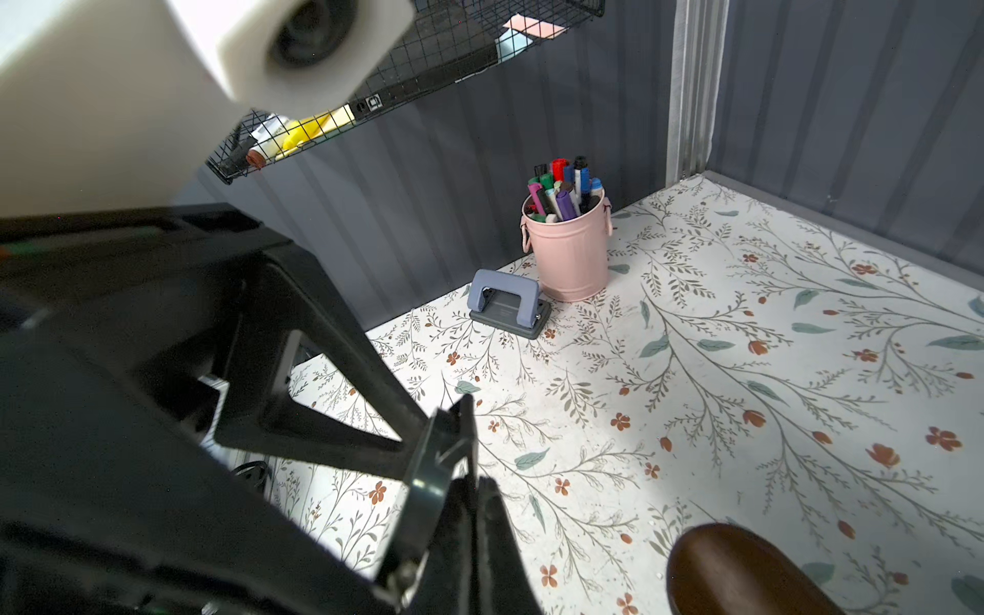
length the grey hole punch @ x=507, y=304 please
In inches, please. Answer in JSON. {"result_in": 4.3}
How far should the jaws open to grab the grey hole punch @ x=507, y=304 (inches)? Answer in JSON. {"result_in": 2.6}
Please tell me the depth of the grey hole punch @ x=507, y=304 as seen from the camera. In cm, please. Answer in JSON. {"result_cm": 46.1}
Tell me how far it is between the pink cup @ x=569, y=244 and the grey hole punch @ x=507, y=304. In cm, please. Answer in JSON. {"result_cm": 11.3}
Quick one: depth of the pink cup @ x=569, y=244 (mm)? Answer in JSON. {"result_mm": 394}
